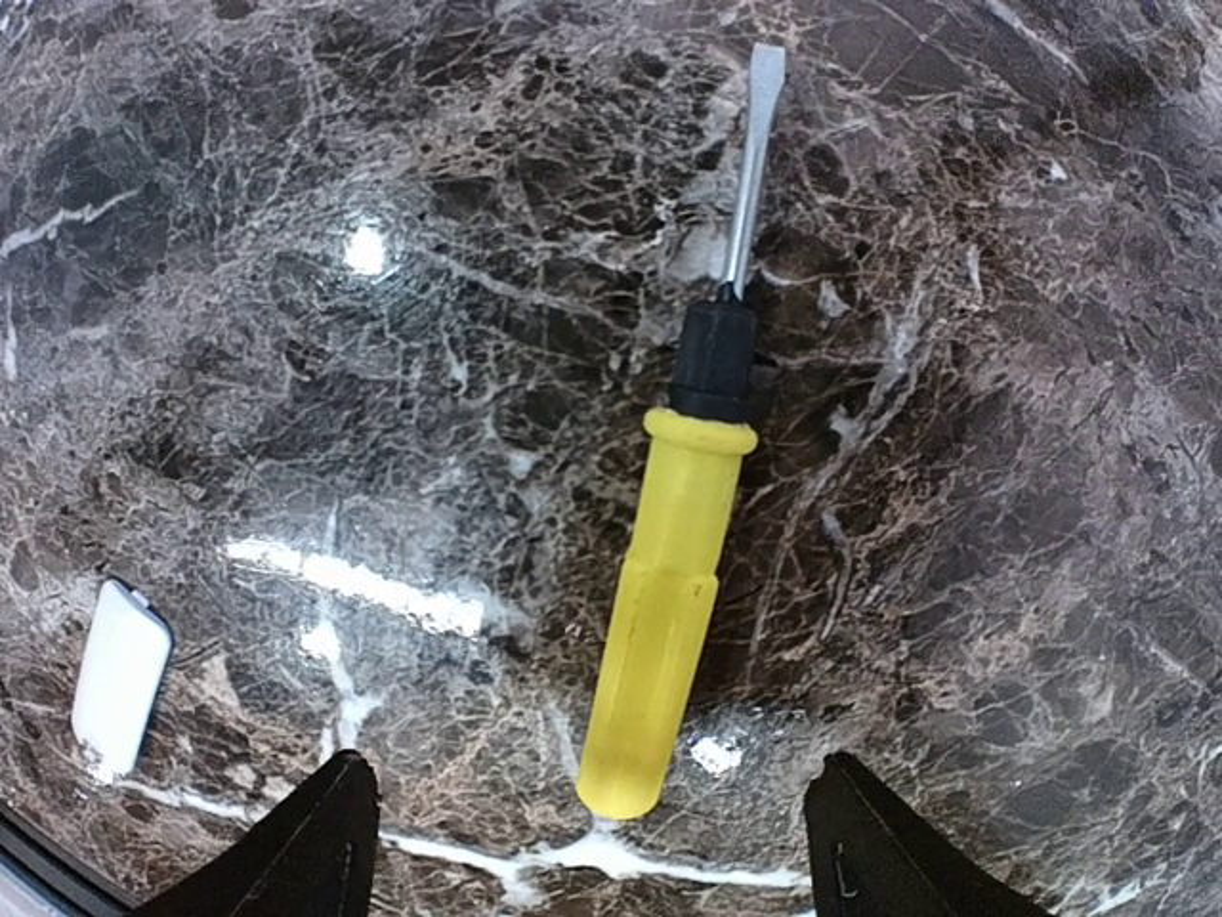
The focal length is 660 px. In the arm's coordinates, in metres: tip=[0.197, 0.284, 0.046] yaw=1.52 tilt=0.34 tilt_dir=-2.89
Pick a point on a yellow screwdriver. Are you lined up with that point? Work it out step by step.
Yellow screwdriver: pixel (669, 610)
Where the gripper would land: (606, 735)
Gap right in the image ≈ 0.011 m
Gap up in the image ≈ 0.026 m
Image right, in the arm's axes = (cos(yaw), sin(yaw)) = (cos(1.52), sin(1.52)) = (0.051, 0.999)
Image up, in the arm's axes = (-sin(yaw), cos(yaw)) = (-0.999, 0.051)
Move = gap right * image right + gap up * image up = 0.011 * (0.051, 0.999) + 0.026 * (-0.999, 0.051) = (-0.025, 0.012) m
New position = tip + move = (0.197, 0.284) + (-0.025, 0.012) = (0.172, 0.296) m
Distance to move = sqrt((-0.025)^2 + 0.012^2) = 0.028 m
Lined up (within 0.02 m)? 0.028 >= 0.02, so no
